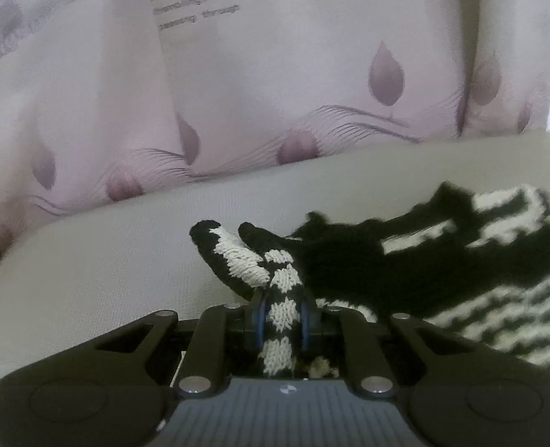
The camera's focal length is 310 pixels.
- the pale pink curtain at pixel column 288, row 60 depth estimate: 329 mm
- pixel column 296, row 50-to-pixel column 200, row 196 depth gap: 66 mm
